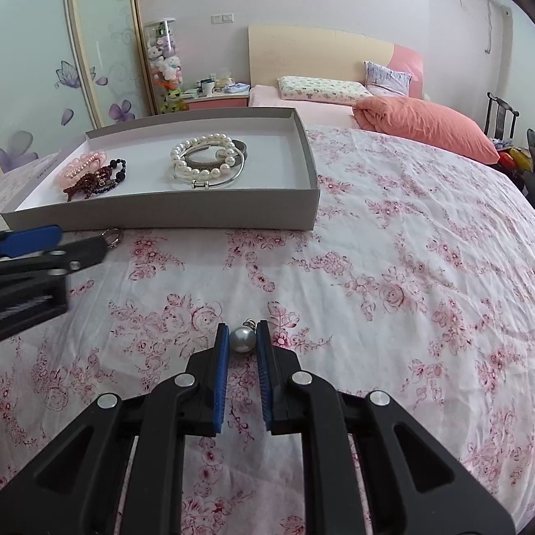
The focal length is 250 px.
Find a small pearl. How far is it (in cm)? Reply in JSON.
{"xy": [242, 338], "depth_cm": 11.8}
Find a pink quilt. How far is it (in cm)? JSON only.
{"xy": [429, 287], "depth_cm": 13.7}
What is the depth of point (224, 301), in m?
0.14
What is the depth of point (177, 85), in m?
1.60
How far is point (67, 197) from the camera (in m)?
0.24
